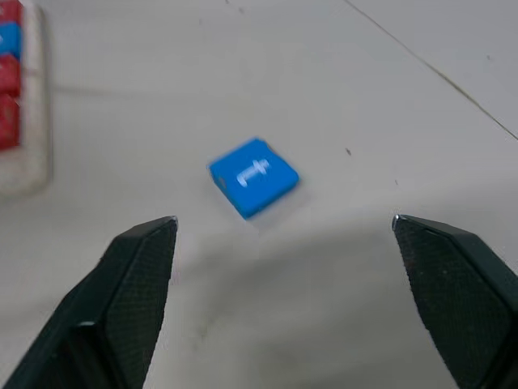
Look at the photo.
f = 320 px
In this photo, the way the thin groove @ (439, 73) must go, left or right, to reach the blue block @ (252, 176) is left.
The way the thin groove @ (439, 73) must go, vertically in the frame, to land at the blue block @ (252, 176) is down.
